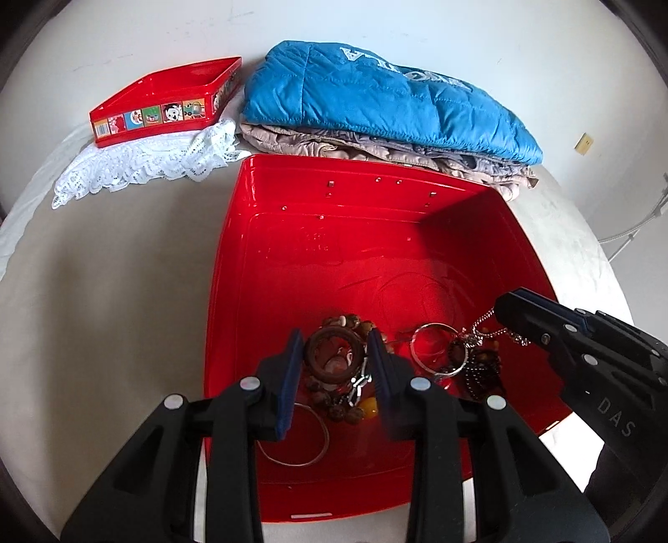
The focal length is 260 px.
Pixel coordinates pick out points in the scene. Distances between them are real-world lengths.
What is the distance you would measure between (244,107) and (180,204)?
0.447 feet

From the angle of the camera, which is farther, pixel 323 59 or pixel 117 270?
pixel 323 59

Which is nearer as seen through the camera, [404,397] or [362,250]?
[404,397]

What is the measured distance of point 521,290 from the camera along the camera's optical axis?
0.391 ft

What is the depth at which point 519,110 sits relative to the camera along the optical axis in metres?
0.468

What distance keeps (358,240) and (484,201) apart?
0.144 m

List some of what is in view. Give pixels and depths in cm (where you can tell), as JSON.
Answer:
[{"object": "dark brown wooden ring", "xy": [334, 358]}, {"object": "beaded bracelet", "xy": [347, 407]}, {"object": "big red tray", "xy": [368, 234], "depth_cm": 24.2}, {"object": "chain", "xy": [497, 332]}, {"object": "small red box", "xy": [167, 102], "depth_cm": 23.0}, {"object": "silver ring", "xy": [436, 351]}]

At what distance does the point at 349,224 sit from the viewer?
0.803 feet

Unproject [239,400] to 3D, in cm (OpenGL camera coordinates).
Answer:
(-3.0, -3.9, -6.9)

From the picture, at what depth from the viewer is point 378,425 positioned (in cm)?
15.1

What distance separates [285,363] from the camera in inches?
3.69

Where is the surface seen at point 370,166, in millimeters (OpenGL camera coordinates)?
(29, 90, -199)

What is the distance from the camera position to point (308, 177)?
0.666ft

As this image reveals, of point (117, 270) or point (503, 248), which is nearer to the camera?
point (117, 270)

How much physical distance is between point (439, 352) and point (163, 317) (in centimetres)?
21.8

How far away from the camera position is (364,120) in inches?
10.14

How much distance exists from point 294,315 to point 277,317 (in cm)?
1.2

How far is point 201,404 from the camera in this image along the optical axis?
7.1 cm
